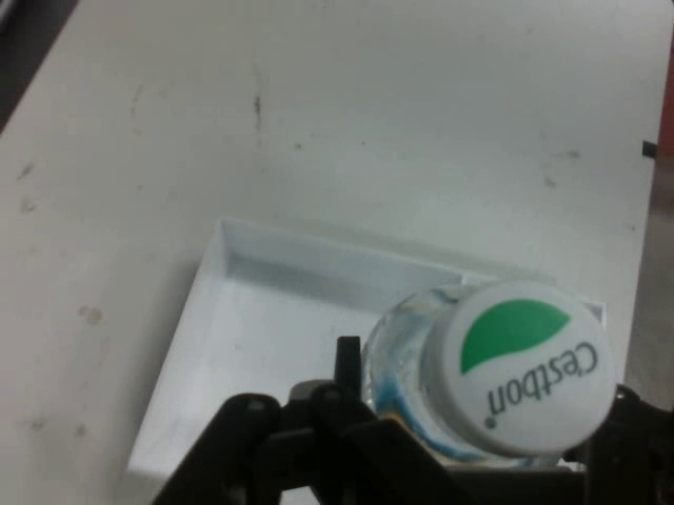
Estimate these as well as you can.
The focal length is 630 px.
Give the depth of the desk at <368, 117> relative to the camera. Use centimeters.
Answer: Close to 61.3 cm.
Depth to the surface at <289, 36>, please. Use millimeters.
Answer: The surface at <289, 36> sits about 646 mm away.
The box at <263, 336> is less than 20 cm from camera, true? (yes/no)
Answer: no
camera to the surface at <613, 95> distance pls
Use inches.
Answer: Maybe 24.9 in.
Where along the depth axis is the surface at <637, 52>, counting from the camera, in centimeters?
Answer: Close to 65.5 cm.
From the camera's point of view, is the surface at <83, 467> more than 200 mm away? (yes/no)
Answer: yes
